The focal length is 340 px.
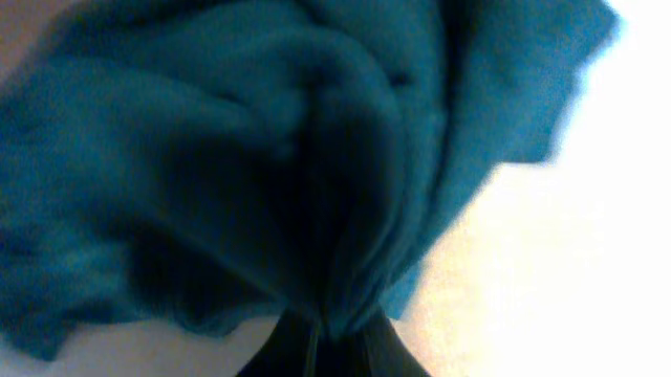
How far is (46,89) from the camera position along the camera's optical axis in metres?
0.15

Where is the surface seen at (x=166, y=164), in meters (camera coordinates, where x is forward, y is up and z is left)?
(0.148, 0.010, 0.073)

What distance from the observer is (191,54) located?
135mm

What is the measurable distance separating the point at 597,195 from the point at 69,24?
8.54 inches

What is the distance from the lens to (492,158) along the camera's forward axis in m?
0.12

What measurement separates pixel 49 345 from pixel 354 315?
0.693ft

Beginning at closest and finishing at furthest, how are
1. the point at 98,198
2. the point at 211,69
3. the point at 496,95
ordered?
the point at 496,95, the point at 211,69, the point at 98,198

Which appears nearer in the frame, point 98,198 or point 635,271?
point 635,271

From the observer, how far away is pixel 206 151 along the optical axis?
143mm

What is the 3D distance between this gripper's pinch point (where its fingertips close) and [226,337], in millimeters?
96

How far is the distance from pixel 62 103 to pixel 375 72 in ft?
0.45

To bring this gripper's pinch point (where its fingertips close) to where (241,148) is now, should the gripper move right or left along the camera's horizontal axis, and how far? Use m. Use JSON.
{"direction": "left", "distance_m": 0.037}

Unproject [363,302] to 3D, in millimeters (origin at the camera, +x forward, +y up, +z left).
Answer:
(75, -25, -7)

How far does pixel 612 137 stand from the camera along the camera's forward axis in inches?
4.40

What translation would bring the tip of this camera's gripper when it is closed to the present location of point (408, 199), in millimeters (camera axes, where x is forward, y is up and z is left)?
(30, 30, -28)

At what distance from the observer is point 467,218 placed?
12.8 centimetres

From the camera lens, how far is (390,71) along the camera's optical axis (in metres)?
0.12

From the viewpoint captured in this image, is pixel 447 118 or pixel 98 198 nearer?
pixel 447 118

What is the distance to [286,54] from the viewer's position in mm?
126

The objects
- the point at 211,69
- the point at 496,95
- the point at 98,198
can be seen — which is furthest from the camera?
the point at 98,198

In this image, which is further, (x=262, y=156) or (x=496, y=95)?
(x=262, y=156)

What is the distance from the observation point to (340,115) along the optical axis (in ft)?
0.41

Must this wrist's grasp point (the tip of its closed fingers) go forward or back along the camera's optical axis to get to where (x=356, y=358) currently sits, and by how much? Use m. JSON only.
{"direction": "back", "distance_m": 0.040}

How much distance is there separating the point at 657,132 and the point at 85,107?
217 millimetres

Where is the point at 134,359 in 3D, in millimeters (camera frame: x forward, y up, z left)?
(183, -94, 107)

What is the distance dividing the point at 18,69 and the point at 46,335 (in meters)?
0.14

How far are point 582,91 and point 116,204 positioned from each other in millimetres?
192
